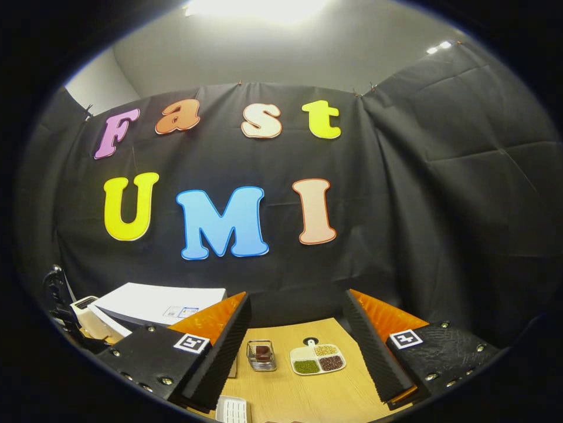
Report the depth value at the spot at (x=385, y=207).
29.5 in
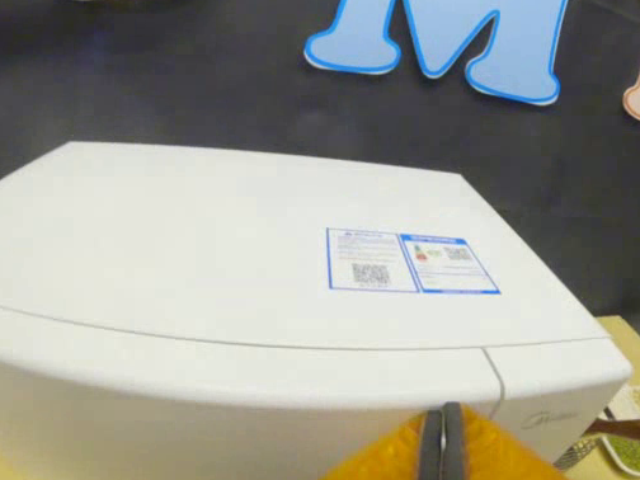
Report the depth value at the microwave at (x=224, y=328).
6.3 in
